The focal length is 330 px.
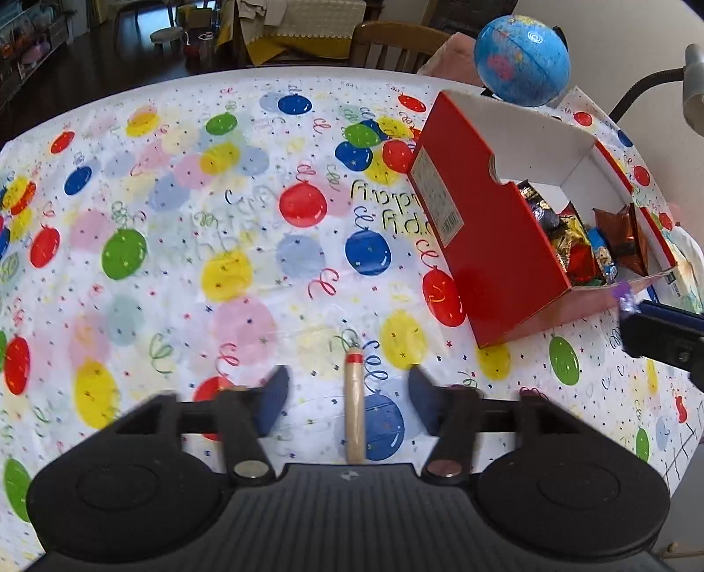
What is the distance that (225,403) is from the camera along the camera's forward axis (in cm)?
9.5

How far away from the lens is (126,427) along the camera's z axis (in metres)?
0.071

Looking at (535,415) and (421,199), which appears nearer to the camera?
(535,415)

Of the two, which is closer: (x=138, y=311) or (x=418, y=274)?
(x=138, y=311)

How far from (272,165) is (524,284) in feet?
0.830

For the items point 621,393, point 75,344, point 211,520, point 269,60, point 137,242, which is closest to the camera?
point 211,520

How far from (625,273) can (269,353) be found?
0.423 m

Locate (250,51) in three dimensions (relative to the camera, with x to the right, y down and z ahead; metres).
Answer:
(-0.547, -1.341, 1.409)

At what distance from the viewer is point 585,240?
0.848 feet

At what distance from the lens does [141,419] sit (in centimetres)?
7.8

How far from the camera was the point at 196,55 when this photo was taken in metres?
1.672

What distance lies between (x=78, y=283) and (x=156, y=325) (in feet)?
0.304

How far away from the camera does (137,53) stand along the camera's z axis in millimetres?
1741

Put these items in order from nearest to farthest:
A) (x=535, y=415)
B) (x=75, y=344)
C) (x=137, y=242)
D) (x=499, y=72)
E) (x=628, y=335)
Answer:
(x=535, y=415), (x=628, y=335), (x=75, y=344), (x=137, y=242), (x=499, y=72)

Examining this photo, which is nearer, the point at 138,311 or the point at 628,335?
the point at 628,335

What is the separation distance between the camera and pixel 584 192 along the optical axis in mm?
372

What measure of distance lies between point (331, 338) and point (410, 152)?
249 millimetres

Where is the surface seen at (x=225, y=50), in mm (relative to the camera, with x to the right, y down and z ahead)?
(-793, -1563, 1586)

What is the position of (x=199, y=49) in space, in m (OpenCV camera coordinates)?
(-1.011, -1.647, 1.601)

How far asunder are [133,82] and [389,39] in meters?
1.956

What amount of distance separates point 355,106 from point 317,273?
0.268m

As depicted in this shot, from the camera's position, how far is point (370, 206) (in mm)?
302

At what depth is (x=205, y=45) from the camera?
1.531 metres
